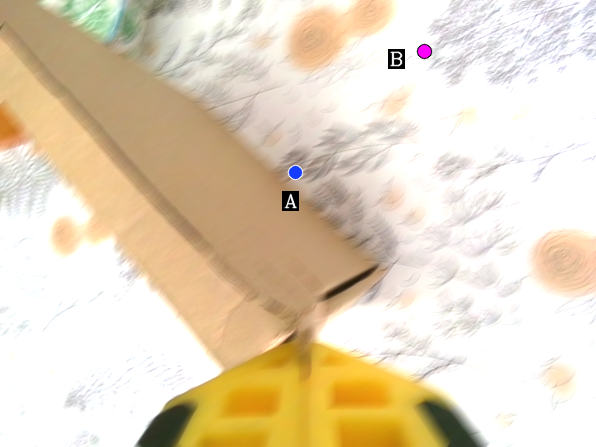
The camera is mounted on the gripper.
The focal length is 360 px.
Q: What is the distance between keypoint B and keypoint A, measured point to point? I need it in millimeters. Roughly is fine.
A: 118 mm
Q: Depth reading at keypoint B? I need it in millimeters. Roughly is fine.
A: 238 mm
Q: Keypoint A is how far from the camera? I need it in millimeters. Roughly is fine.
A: 266 mm
